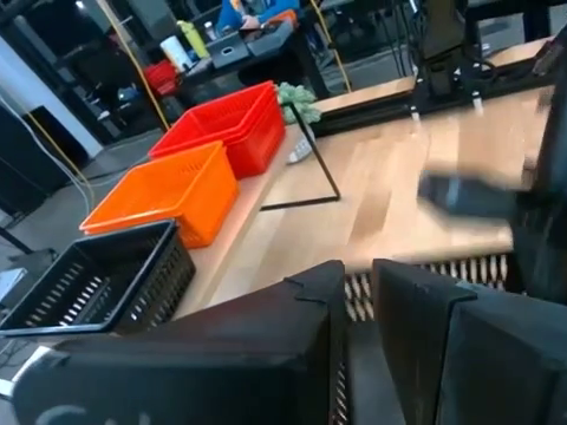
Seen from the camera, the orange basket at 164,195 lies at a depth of 53.8cm.
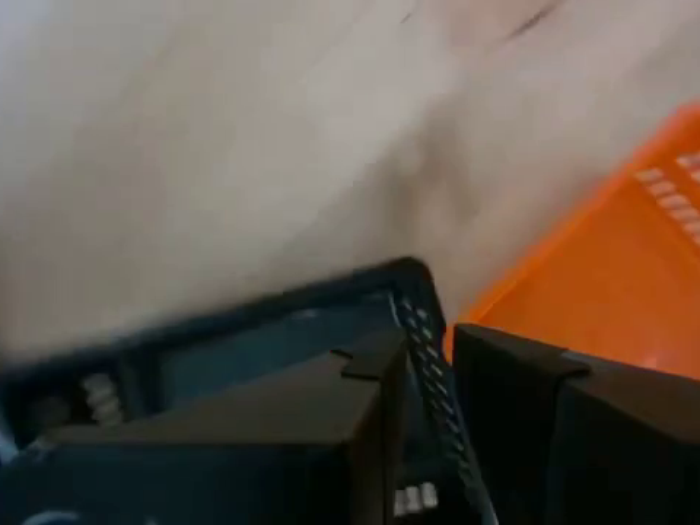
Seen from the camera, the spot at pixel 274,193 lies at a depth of 18.7cm.
